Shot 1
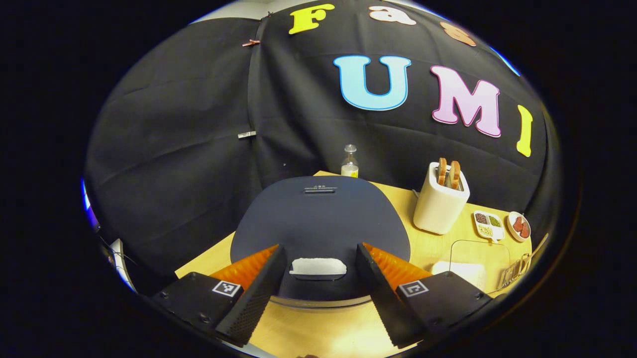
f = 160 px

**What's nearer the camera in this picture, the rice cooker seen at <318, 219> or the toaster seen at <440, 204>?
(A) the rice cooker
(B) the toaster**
(A) the rice cooker

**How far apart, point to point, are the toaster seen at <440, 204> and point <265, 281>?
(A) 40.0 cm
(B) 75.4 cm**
(A) 40.0 cm

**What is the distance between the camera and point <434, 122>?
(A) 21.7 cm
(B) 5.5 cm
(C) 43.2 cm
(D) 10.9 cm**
(C) 43.2 cm

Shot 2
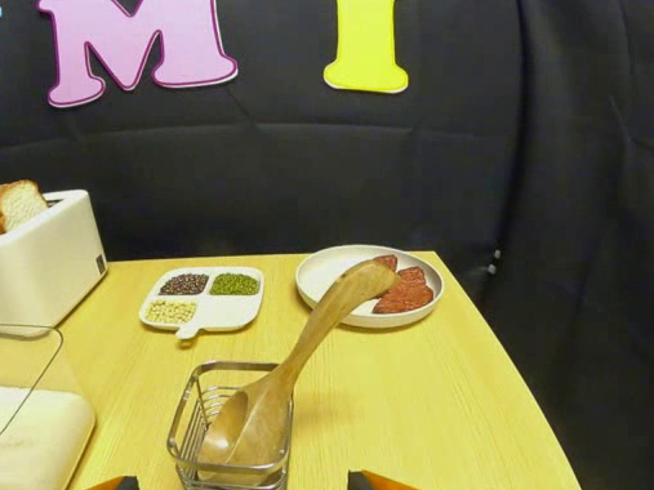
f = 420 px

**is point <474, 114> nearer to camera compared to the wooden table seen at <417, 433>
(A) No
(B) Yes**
(A) No

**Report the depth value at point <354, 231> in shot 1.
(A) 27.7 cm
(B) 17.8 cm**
(B) 17.8 cm

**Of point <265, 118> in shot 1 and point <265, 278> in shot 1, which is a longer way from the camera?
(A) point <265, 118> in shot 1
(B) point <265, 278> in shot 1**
(A) point <265, 118> in shot 1

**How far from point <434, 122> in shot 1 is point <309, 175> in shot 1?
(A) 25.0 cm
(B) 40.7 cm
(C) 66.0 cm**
(C) 66.0 cm

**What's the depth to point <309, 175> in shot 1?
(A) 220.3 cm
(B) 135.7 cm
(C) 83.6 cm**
(C) 83.6 cm

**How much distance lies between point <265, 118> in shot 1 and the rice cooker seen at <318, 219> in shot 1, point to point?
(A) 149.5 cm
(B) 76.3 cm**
(B) 76.3 cm

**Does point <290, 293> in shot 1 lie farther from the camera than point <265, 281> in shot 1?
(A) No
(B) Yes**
(B) Yes

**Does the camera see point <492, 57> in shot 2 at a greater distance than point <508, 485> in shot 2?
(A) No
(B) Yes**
(B) Yes

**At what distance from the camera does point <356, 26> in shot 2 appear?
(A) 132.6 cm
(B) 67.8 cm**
(B) 67.8 cm

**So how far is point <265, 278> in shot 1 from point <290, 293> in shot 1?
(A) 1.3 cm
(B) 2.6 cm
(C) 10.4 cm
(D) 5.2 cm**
(D) 5.2 cm

